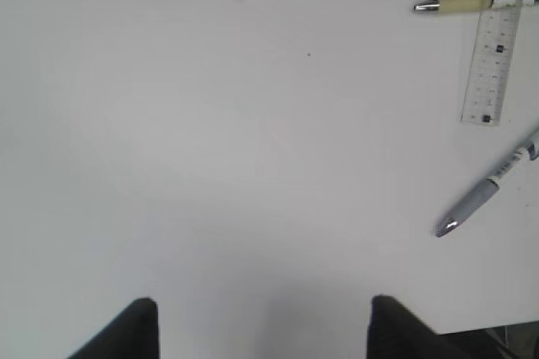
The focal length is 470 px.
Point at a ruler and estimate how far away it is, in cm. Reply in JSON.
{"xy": [491, 63], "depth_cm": 35.2}
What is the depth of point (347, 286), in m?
0.35
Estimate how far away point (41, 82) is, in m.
0.34
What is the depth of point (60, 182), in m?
0.34
